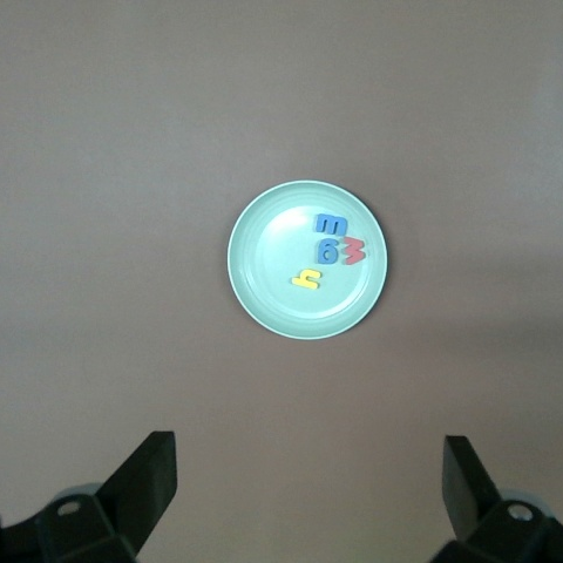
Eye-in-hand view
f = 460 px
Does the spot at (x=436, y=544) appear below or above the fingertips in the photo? Below.
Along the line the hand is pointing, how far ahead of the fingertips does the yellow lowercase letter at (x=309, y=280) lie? Roughly 43.1 centimeters.
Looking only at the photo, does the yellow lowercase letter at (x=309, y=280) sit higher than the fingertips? Yes.
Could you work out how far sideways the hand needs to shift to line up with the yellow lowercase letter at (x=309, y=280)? Left 3.0 centimeters.
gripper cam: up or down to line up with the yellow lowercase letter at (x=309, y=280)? Up.
